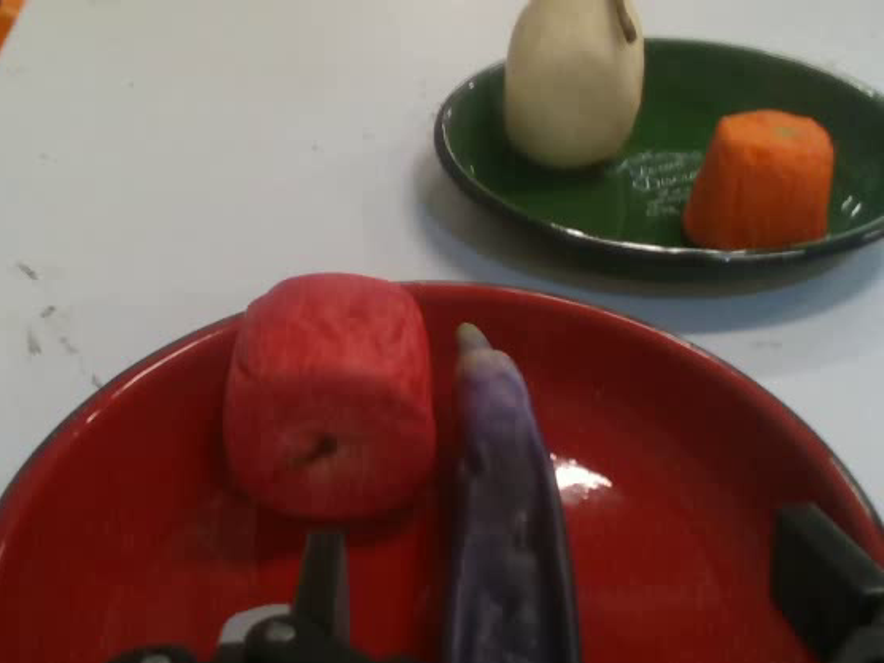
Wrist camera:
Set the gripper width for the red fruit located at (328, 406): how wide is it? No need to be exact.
Around 6 cm
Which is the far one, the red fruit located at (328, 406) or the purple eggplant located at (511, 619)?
The red fruit
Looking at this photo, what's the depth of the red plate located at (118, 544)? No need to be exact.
Around 29 cm
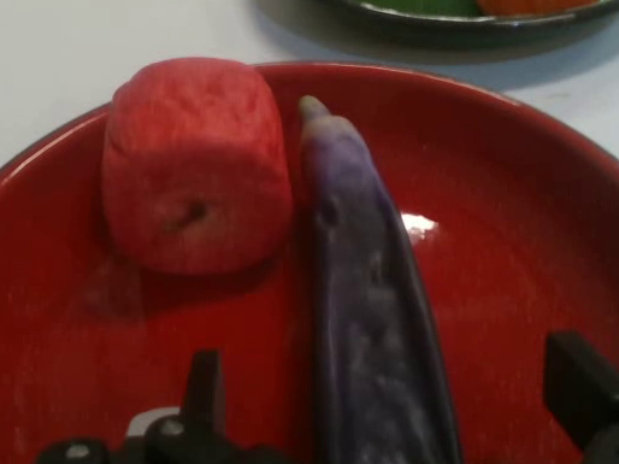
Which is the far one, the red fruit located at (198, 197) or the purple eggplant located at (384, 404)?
The red fruit
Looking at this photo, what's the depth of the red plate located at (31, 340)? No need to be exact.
Around 24 cm
